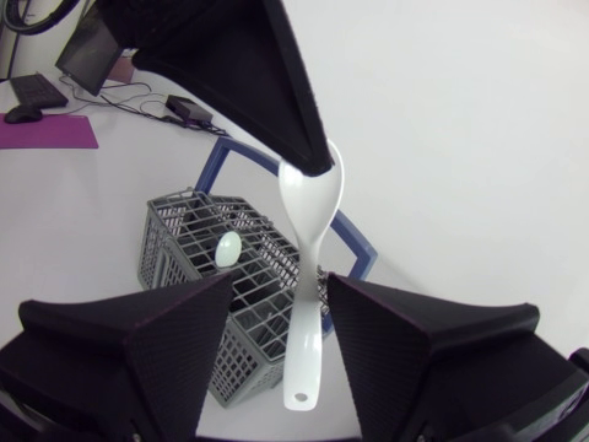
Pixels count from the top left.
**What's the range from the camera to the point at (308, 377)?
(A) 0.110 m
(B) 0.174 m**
A

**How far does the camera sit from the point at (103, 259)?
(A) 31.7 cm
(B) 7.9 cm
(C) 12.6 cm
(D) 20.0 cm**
A

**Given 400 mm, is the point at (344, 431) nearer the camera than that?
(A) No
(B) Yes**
B

